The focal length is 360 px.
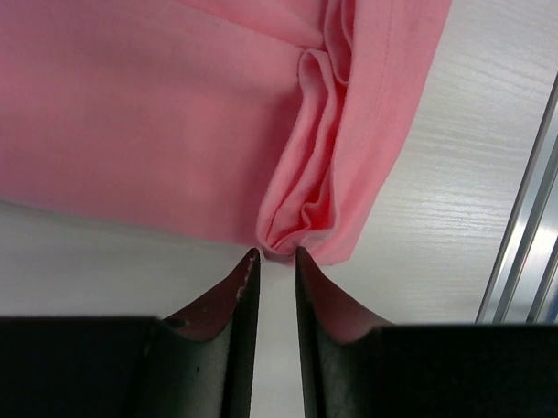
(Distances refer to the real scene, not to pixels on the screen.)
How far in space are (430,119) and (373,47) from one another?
6.0 cm

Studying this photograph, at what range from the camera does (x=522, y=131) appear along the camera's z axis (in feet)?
0.654

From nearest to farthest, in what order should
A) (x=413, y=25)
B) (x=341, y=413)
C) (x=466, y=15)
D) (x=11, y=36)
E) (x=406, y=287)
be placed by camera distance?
(x=341, y=413)
(x=11, y=36)
(x=413, y=25)
(x=466, y=15)
(x=406, y=287)

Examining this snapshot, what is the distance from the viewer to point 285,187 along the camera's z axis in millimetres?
151

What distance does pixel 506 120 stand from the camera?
0.638 feet

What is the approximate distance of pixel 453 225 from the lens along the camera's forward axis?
0.204 m

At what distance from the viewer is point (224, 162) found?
0.498ft

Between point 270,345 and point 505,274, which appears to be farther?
point 505,274

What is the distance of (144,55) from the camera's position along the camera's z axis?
13.2 cm

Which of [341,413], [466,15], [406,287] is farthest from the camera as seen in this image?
[406,287]

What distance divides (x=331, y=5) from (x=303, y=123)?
4.8 cm

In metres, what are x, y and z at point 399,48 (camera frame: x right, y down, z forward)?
(0.049, -0.065, 0.146)

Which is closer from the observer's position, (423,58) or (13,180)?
(13,180)

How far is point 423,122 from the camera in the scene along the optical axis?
18.0cm

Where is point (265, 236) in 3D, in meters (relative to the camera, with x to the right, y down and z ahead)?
(-0.006, 0.012, 0.154)

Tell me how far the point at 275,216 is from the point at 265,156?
26 mm

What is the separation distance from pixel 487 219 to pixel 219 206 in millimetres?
157

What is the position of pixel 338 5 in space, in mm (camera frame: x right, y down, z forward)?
(24, -81, 141)

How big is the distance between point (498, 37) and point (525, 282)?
0.502 feet

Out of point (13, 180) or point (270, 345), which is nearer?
point (13, 180)

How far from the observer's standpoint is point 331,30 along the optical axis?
0.143m

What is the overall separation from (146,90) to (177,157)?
0.028 meters

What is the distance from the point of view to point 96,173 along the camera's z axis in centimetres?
14.0
